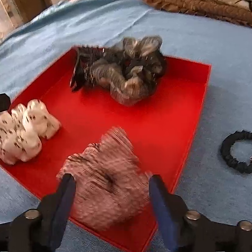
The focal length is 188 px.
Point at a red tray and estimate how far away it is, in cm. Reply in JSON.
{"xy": [175, 114], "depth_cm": 21.0}
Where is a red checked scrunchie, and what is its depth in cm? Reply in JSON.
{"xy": [110, 178], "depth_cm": 14.4}
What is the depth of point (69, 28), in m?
0.463
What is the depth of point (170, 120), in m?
0.207
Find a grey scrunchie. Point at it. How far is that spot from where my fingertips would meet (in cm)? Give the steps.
Where the fingertips would meet: pixel (112, 181), depth ~ 12.9 cm
Grey scrunchie: pixel (132, 74), depth ~ 21.1 cm
Ahead = object depth - fingertip depth = 21.1 - 12.9 = 8.2 cm
Right of the fingertips ~ 2.4 cm
Down from the fingertips ~ -10.1 cm
Total distance = sqrt(ahead**2 + right**2 + down**2) = sqrt(8.2**2 + 2.4**2 + (-10.1)**2) = 13.2 cm
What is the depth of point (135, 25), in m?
0.397
